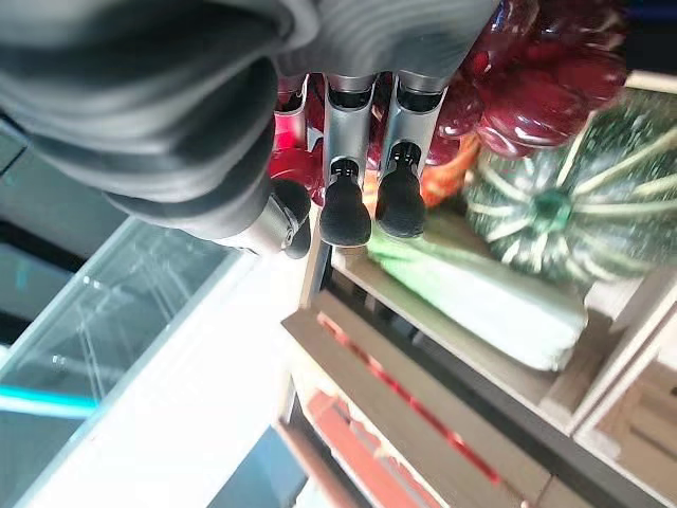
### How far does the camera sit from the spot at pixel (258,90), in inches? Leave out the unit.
2.4

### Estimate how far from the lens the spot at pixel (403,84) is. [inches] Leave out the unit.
4.2

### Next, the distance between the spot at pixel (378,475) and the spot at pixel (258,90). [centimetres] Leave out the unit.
87.4

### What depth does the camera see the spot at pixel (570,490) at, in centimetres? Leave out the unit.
39.9

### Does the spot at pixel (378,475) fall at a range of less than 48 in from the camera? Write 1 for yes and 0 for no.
1

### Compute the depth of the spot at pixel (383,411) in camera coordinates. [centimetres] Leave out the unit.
49.2

